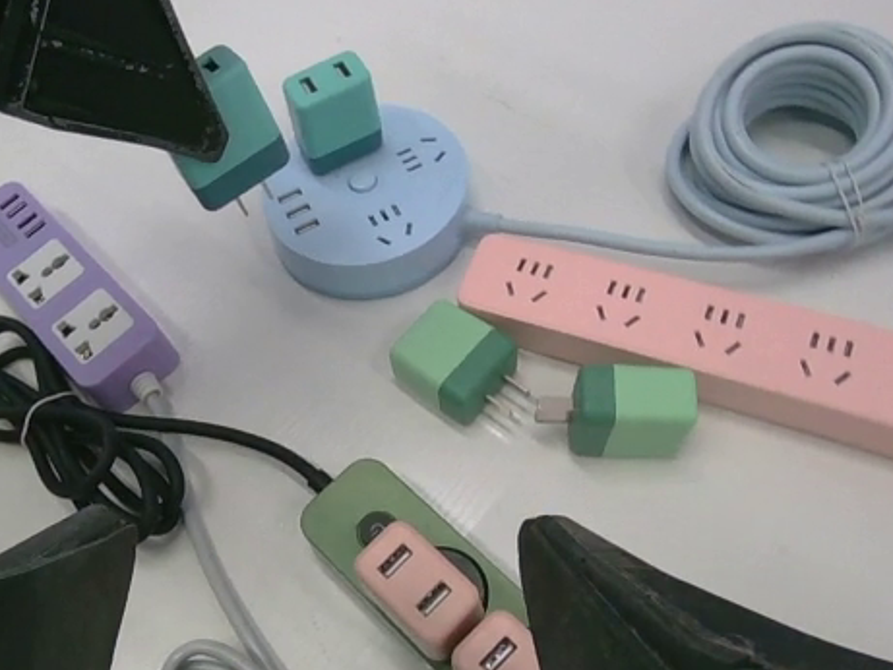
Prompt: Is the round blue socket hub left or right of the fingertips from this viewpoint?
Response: Right.

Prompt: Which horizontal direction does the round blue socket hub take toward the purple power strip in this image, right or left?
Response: Left.

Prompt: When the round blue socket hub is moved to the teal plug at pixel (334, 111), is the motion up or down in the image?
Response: Up.

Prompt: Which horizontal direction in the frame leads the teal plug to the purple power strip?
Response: Left.

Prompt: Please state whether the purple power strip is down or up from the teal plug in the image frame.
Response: Down.

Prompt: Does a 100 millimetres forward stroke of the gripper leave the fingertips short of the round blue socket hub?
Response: Yes.

